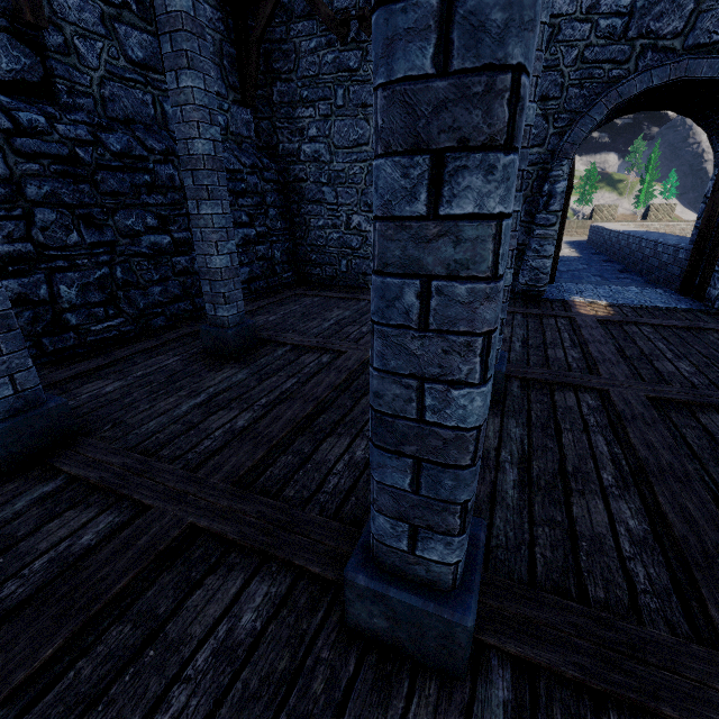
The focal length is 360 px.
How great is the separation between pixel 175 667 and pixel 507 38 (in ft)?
7.87

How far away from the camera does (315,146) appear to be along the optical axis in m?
8.38

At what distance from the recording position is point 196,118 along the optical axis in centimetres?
383

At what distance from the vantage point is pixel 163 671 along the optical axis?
1.52 metres

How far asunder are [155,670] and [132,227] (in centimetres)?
563

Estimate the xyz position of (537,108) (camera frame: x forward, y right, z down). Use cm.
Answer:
(657, 326, -459)

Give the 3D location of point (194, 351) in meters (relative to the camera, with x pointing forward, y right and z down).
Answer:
(5.02, -2.30, -0.12)

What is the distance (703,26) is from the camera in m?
5.47

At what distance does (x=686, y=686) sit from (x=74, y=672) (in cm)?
250

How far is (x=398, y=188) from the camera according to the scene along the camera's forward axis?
951 mm

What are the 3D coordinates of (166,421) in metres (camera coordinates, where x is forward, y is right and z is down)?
(3.33, -1.78, 0.58)

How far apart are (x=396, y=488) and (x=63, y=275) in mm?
5376

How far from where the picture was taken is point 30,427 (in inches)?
109

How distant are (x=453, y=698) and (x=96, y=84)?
24.7 ft

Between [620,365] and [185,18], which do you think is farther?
[620,365]

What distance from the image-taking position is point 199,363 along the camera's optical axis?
4.61m

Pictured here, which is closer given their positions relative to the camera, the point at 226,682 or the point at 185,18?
the point at 226,682

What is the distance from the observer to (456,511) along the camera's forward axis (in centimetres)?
125

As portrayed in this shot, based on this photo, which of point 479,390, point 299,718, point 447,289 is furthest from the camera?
point 299,718

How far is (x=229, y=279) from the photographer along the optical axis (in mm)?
4555

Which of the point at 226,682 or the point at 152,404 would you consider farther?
the point at 152,404

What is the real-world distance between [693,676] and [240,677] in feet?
6.04

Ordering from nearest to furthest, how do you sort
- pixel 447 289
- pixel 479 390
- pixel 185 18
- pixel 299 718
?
pixel 447 289 → pixel 479 390 → pixel 299 718 → pixel 185 18
